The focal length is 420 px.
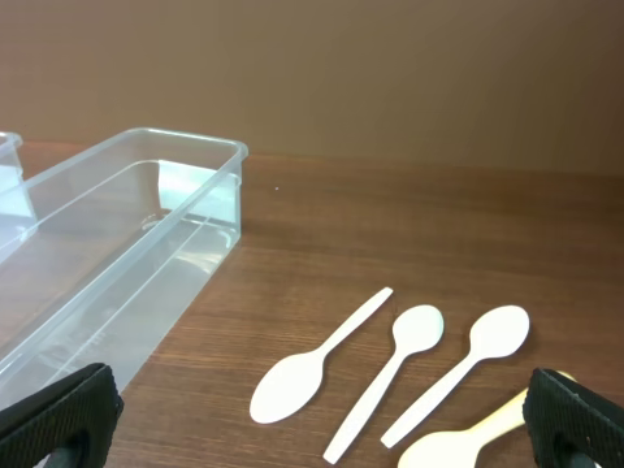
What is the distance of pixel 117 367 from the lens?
0.28 metres

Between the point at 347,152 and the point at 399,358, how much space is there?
1.229 feet

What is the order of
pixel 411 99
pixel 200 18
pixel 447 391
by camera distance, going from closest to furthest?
pixel 447 391
pixel 200 18
pixel 411 99

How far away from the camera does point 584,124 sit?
0.58 metres

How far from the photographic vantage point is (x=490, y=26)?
521mm

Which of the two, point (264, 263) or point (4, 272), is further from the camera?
point (264, 263)

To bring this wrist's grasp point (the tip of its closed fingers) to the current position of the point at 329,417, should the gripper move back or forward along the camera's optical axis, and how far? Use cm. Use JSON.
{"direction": "forward", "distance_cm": 18.5}

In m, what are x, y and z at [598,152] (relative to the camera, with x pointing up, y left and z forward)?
(0.120, -0.422, 0.605)

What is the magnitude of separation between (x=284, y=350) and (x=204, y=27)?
0.43 m

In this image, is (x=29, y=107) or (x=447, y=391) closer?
(x=447, y=391)

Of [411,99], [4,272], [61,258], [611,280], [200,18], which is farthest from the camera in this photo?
[411,99]

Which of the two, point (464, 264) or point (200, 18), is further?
point (200, 18)

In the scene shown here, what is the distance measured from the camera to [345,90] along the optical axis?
576mm

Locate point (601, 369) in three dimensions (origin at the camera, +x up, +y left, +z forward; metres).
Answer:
(-0.106, -0.225, 0.320)

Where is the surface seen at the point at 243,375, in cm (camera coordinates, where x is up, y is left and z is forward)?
(-10.2, 4.9, 30.6)

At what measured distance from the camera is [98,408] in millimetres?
88

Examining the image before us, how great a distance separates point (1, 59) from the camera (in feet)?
1.88

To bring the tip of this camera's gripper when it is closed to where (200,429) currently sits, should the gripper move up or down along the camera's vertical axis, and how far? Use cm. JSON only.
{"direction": "down", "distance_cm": 9.0}

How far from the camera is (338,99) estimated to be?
1.912 ft

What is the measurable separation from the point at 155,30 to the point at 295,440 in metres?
0.52

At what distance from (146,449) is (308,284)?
0.19 metres

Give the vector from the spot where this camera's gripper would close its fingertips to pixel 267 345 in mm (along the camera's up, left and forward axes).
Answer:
(-52, 37, 235)

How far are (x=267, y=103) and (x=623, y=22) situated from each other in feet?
1.52

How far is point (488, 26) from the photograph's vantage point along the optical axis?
521 millimetres

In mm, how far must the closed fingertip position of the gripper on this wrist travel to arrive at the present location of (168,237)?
232

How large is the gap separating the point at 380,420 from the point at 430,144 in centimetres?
44.0

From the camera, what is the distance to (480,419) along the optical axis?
11.12 inches
